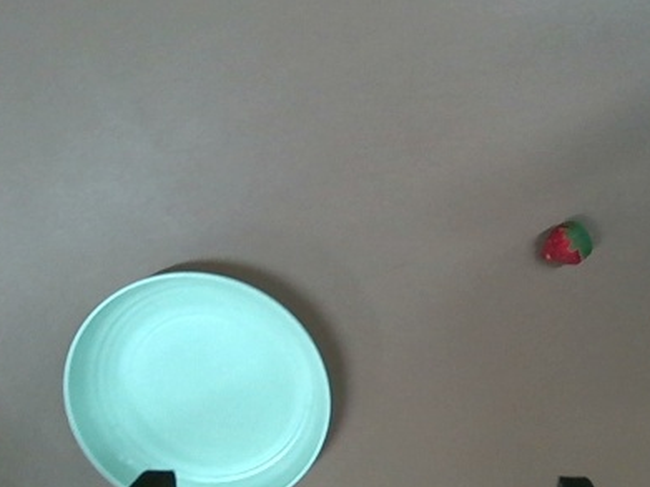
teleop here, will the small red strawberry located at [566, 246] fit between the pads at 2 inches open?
Yep.

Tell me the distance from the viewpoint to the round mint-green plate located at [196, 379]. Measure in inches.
19.6 inches.

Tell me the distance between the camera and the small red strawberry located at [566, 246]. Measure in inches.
17.9 inches.

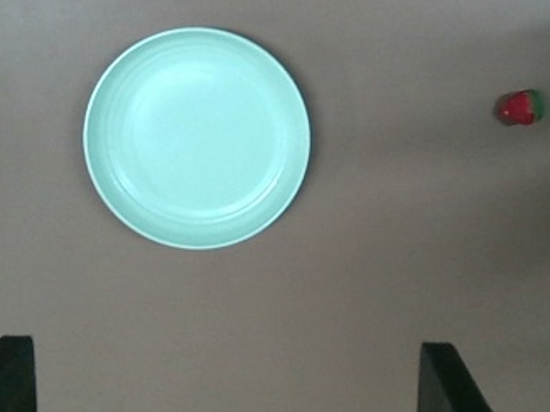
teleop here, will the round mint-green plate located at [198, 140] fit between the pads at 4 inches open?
Nope.

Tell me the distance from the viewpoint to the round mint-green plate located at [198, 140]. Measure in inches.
23.4 inches.

